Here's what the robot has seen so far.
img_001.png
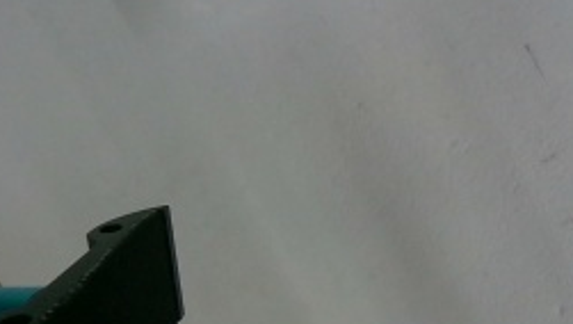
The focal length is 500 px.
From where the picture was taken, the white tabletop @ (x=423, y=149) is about 20 centimetres away.
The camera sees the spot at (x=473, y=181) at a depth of 19 centimetres.
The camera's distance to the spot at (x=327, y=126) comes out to 20 centimetres.
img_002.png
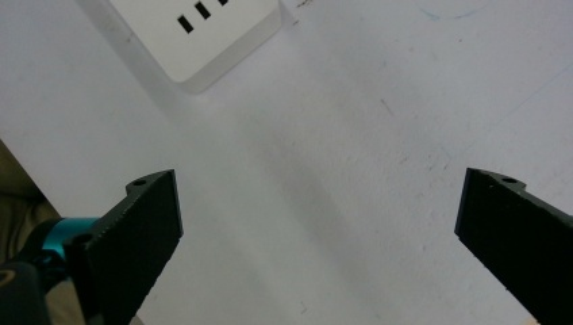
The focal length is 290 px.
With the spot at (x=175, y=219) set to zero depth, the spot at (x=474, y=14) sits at 11 centimetres.
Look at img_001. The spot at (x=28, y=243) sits 22 centimetres from the camera.
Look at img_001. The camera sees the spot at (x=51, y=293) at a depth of 7 centimetres.
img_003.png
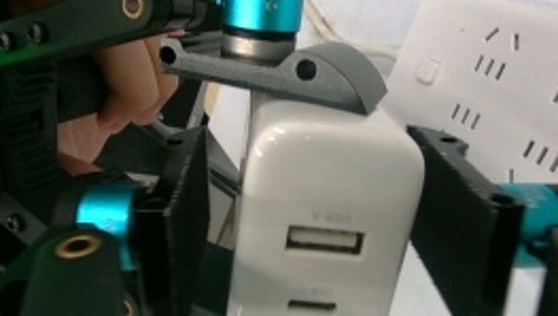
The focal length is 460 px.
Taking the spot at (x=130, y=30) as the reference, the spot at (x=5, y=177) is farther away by 2 centimetres.
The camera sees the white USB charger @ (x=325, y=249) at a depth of 6 centimetres.
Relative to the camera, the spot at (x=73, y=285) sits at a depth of 7 centimetres.
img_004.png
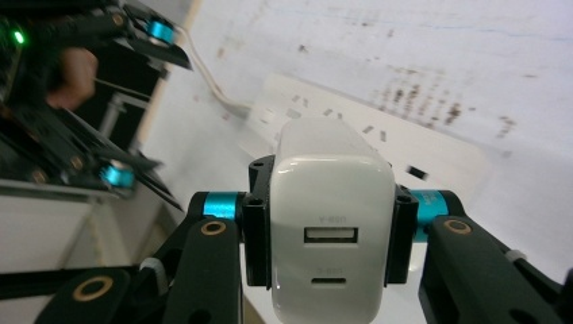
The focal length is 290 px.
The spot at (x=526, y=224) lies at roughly 17 centimetres from the camera.
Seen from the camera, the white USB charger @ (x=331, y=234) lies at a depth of 8 centimetres.
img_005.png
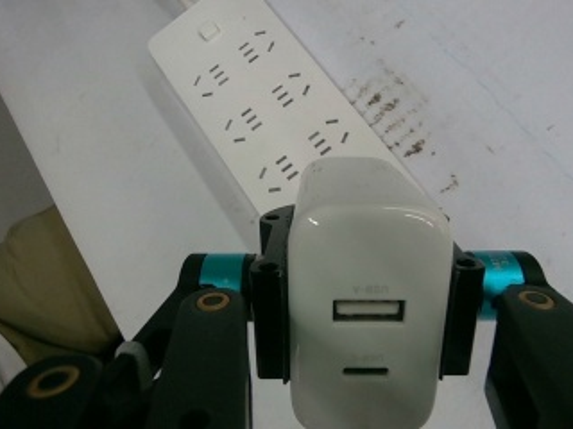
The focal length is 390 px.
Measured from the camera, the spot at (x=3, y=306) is 47 centimetres away.
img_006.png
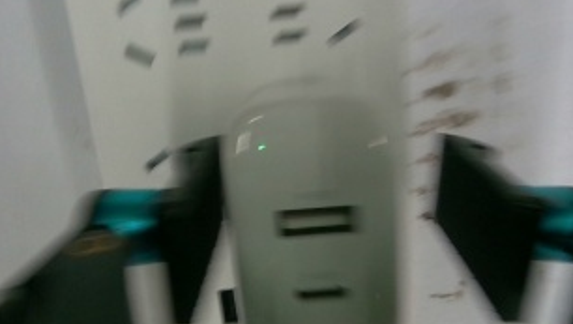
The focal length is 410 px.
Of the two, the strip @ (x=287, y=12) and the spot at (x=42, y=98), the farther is the spot at (x=42, y=98).
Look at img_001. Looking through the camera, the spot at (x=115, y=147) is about 22 centimetres away.
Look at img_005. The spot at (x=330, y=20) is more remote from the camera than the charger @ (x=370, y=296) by 21 centimetres.
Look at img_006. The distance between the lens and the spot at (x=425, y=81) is 14 centimetres.
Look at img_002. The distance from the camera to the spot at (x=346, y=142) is 21 centimetres.
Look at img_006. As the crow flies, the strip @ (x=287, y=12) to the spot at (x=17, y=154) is 11 centimetres.
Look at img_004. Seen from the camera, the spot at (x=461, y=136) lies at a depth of 20 centimetres.
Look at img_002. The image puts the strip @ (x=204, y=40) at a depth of 19 centimetres.
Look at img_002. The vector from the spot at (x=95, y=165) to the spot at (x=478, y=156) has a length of 28 centimetres.
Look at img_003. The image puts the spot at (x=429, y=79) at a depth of 25 centimetres.
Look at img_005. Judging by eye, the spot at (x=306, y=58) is 25 centimetres from the camera.
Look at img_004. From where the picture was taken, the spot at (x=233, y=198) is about 9 centimetres away.
